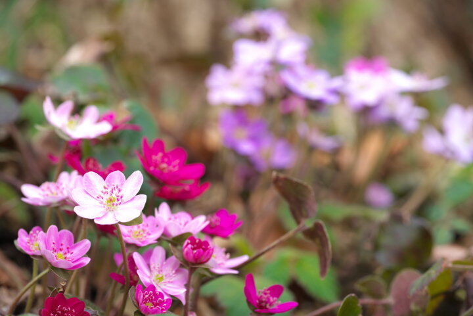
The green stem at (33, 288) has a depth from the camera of 11.7 in.
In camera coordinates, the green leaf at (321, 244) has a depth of 12.4 in.
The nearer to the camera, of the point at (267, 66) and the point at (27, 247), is the point at (27, 247).
